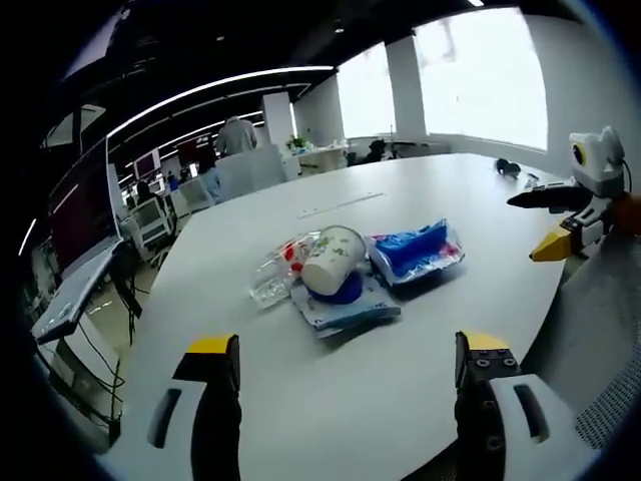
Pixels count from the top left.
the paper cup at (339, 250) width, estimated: 5.6 centimetres.
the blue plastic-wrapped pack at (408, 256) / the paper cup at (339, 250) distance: 9.9 centimetres.
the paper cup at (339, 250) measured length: 9.6 centimetres.
